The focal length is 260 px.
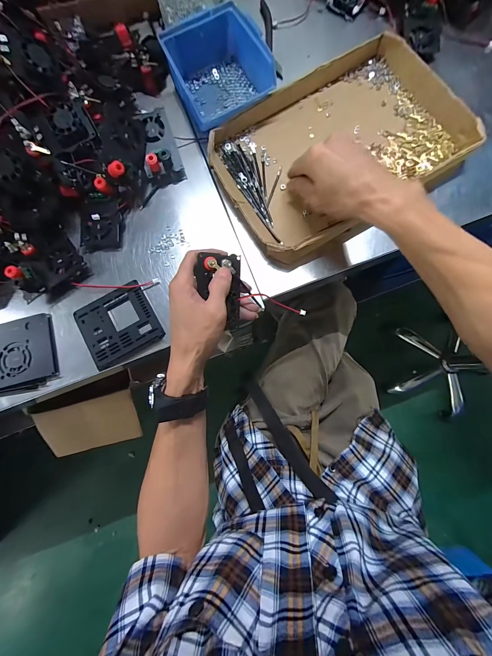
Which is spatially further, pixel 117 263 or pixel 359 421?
pixel 359 421

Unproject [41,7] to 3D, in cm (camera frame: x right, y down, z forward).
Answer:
(-29.1, -45.6, 36.4)

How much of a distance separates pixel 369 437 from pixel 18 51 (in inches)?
28.86

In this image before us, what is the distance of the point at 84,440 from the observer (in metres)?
0.878

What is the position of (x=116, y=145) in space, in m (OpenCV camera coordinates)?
(-0.171, -0.242, 0.339)

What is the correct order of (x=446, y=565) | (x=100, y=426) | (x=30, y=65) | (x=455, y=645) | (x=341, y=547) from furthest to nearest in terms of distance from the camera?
(x=100, y=426) > (x=30, y=65) > (x=341, y=547) > (x=446, y=565) > (x=455, y=645)

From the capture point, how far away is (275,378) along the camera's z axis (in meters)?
0.485

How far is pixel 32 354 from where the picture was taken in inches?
13.78

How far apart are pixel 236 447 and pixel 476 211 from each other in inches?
20.50

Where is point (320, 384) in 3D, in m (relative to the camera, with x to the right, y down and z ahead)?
(0.139, 0.106, 0.480)

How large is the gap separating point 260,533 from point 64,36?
29.24 inches

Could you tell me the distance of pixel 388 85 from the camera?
0.396m

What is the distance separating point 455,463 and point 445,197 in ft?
3.553

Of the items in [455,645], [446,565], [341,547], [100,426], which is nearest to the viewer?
[455,645]

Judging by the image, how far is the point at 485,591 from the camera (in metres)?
0.242

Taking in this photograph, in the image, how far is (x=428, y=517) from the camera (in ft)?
3.403

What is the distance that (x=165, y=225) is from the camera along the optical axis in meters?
0.371

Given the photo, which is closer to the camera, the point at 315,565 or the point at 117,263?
the point at 315,565

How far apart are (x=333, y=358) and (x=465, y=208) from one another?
297 mm

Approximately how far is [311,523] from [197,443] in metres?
0.159

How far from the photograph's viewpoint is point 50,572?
1197 millimetres

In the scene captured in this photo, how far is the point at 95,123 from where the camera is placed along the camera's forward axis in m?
0.355

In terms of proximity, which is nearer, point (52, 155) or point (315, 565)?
point (315, 565)
